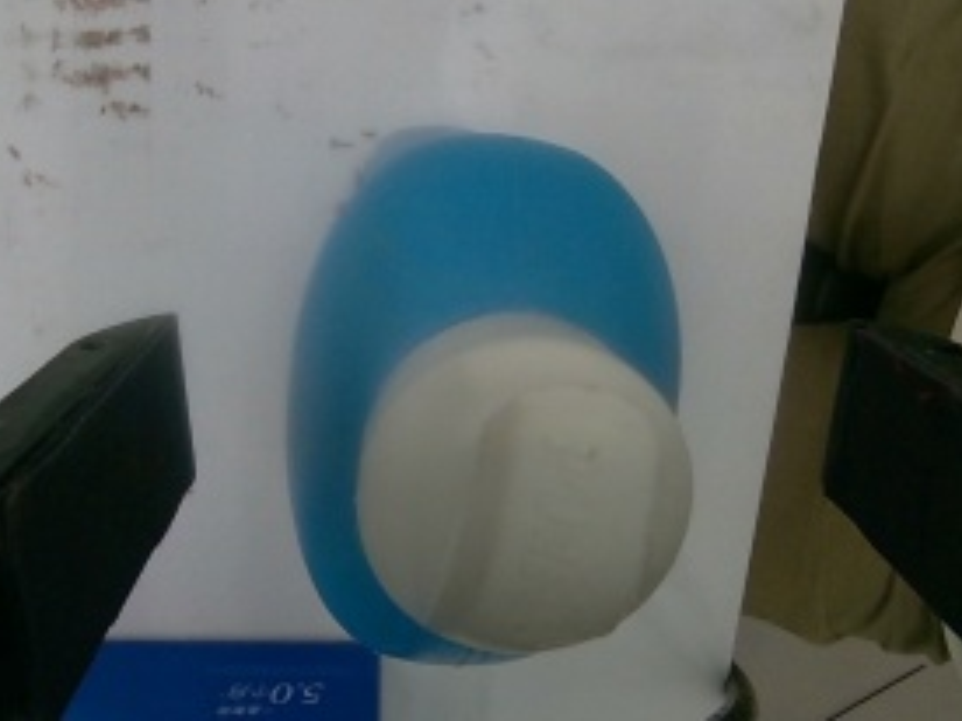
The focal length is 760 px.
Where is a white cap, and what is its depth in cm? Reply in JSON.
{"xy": [526, 477], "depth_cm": 6.3}
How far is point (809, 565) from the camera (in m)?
0.414
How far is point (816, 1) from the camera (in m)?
0.247
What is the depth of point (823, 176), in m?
0.398
